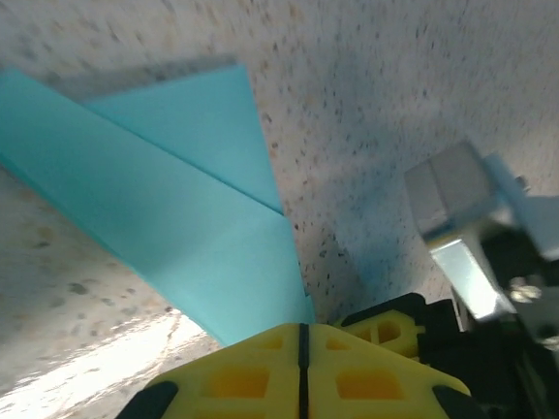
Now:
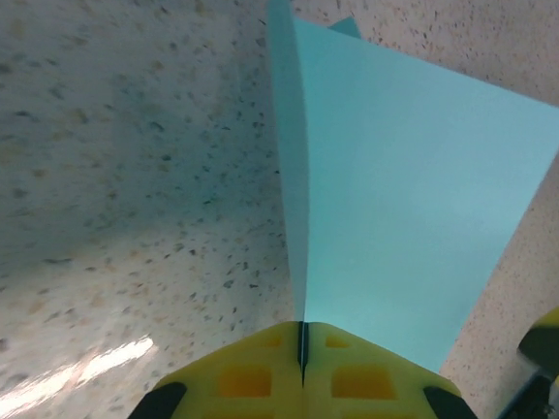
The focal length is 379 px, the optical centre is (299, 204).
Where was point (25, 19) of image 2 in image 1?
[173, 34]
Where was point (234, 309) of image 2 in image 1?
[328, 276]
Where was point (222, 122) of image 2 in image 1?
[313, 111]
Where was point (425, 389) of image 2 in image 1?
on the gripper
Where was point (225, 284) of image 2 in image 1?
[320, 254]
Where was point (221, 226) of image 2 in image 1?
[315, 203]
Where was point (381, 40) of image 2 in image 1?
[426, 28]
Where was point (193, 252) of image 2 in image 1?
[296, 227]
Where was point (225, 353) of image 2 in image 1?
on the gripper
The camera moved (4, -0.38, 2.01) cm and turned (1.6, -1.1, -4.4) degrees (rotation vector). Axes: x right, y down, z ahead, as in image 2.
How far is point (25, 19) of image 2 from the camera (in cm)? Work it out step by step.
In image 1: (173, 34)
Lens distortion: small
Corrected for the turn = (173, 34) rotated by (-1.6, 1.1, 4.4) degrees = (195, 39)
Parallax in x = 195 - 25 = 170 px
Pixels from centre = 195 - 299 = -104 px
Depth = (focal length * move right - pixels from centre * move ahead) / parallax = (379 * 4 - (-104) * 2.01) / 170 = (1516 - (-209.04)) / 170 = 1725.04 / 170 = 10.1 cm
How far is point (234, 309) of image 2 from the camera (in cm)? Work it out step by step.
In image 1: (328, 276)
Lens distortion: small
Corrected for the turn = (328, 276) rotated by (-1.6, 1.1, 4.4) degrees = (329, 289)
Parallax in x = 329 - 234 = 95 px
Pixels from centre = 329 - 299 = 30 px
Depth = (focal length * move right - pixels from centre * move ahead) / parallax = (379 * 4 - 30 * 2.01) / 95 = (1516 - 60.3) / 95 = 1455.7 / 95 = 15.3 cm
